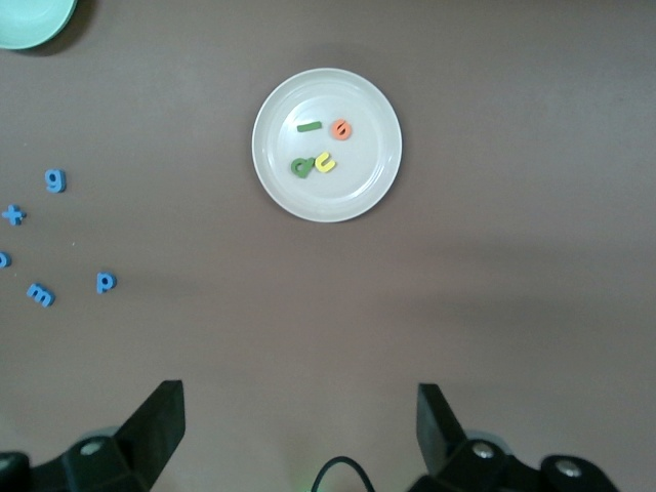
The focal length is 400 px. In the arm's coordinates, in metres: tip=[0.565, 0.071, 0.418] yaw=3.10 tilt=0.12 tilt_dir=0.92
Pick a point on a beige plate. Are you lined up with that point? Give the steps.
Beige plate: at (349, 193)
Where the gripper would land: (339, 227)
Gap right in the image ~ 0.013 m
Gap up in the image ~ 0.050 m
Image right, in the arm's axes = (cos(yaw), sin(yaw)) = (cos(3.10), sin(3.10)) = (-0.999, 0.042)
Image up, in the arm's axes = (-sin(yaw), cos(yaw)) = (-0.042, -0.999)
Move = gap right * image right + gap up * image up = 0.013 * (-0.999, 0.042) + 0.050 * (-0.042, -0.999) = (-0.015, -0.049) m
New position = tip + move = (0.565, 0.071) + (-0.015, -0.049) = (0.550, 0.022) m
Distance to move = sqrt((-0.015)**2 + (-0.049)**2) = 0.051 m
Lined up (within 0.02 m)? 0.051 >= 0.02, so no
